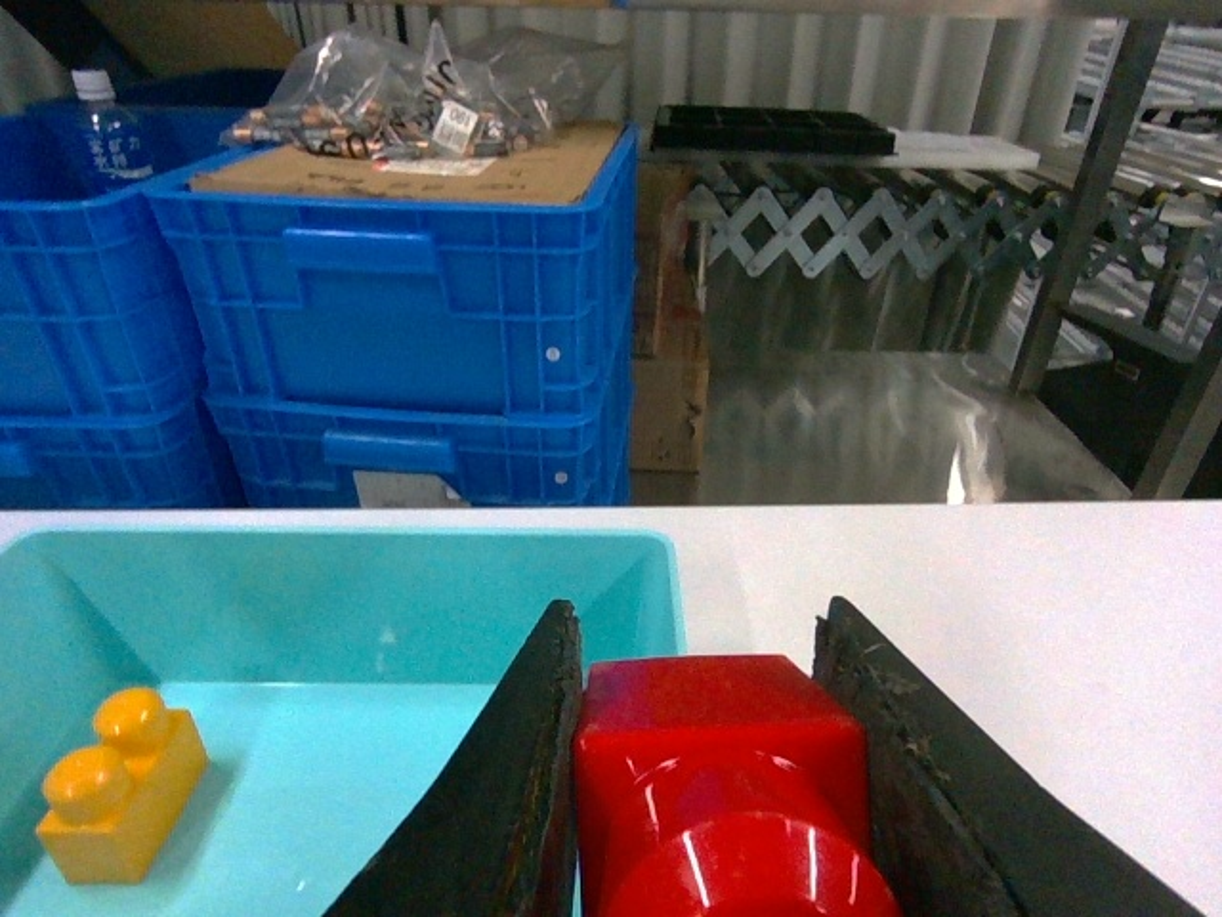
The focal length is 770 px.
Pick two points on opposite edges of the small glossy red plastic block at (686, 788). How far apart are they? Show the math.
True size ≈ 3.1 cm
Opposite edges: (578, 791), (866, 785)
Size in the image = sqrt((866 - 578)^2 + (791 - 785)^2) = 288 px
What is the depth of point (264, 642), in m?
0.404
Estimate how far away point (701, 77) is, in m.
1.855
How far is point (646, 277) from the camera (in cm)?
95.5
